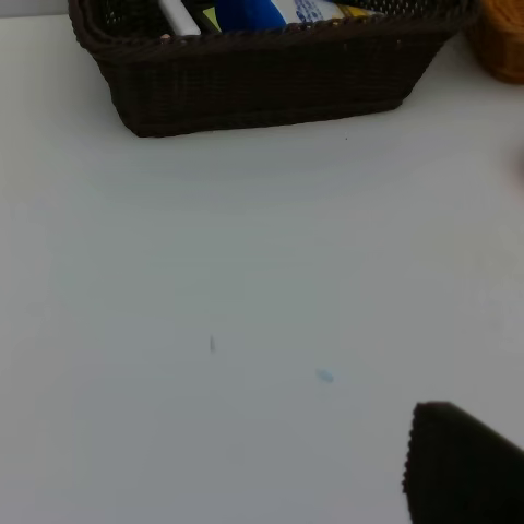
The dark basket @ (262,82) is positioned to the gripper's right.
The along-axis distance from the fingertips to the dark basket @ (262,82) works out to 42 centimetres.
